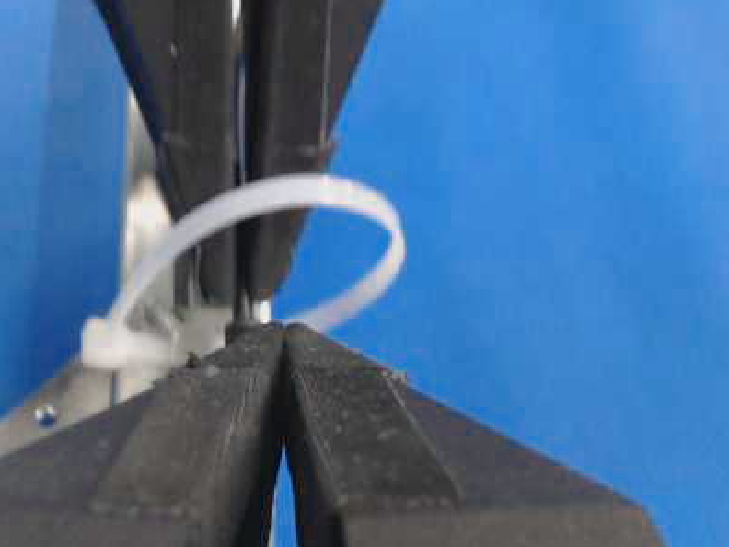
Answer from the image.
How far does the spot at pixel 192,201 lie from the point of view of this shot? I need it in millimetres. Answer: Approx. 176 millimetres.
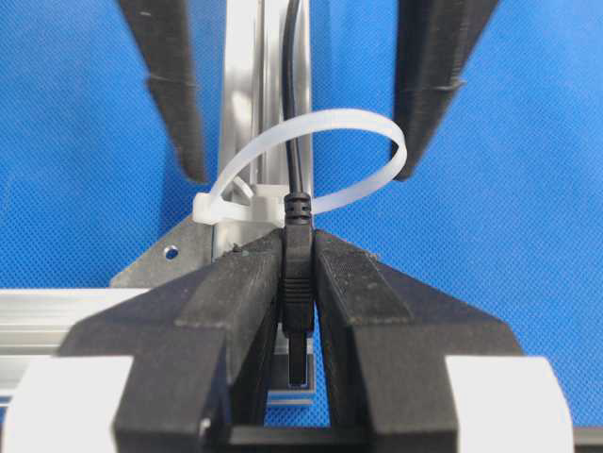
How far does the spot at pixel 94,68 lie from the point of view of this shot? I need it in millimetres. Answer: Approx. 228 millimetres.
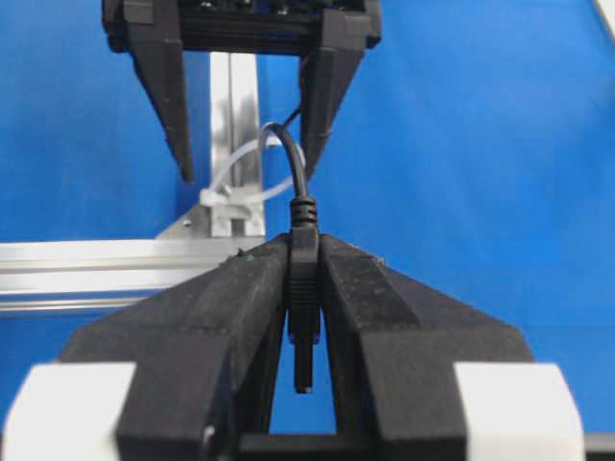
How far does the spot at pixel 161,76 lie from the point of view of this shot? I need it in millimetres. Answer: Approx. 233 millimetres.
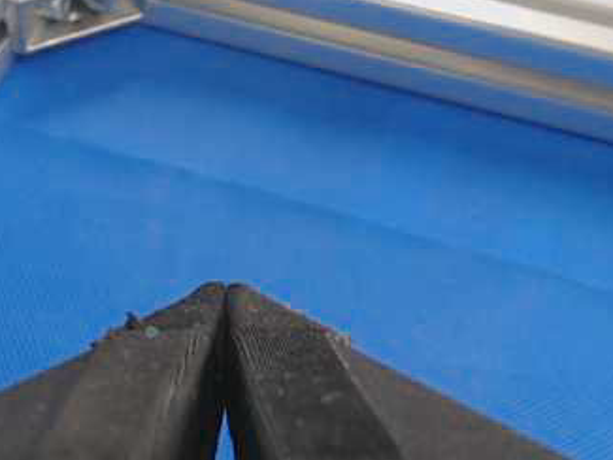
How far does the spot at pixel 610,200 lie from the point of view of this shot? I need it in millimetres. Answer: Approx. 305 millimetres.
